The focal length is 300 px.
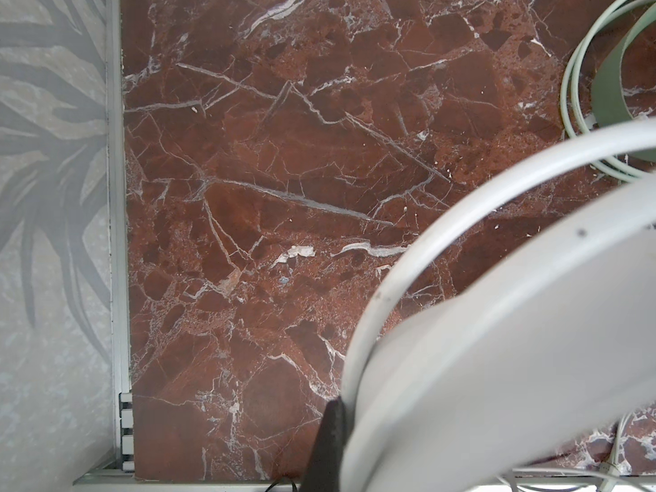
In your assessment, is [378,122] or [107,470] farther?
[107,470]

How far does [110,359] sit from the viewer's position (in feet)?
1.480

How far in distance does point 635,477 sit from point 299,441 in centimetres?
33.9

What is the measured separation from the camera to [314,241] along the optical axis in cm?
35.0

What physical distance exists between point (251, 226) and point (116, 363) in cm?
27.1

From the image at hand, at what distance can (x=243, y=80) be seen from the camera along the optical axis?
38.2 cm

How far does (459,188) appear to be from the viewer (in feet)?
1.049

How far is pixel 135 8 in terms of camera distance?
16.54 inches

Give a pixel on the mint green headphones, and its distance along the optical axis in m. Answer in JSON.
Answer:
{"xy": [614, 73], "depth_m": 0.259}

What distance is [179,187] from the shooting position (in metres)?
0.390

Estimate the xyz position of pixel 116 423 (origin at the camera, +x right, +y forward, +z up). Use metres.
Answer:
(-0.286, 0.439, -0.227)

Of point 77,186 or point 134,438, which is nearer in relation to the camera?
point 134,438

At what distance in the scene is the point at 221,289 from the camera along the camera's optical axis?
0.370 meters

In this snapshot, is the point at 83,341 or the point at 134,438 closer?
the point at 134,438

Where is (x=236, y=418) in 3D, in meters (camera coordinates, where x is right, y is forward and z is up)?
(-0.103, 0.356, -0.185)

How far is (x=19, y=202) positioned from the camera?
0.369 metres

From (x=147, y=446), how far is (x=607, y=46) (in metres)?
0.667

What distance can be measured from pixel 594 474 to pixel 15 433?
595mm
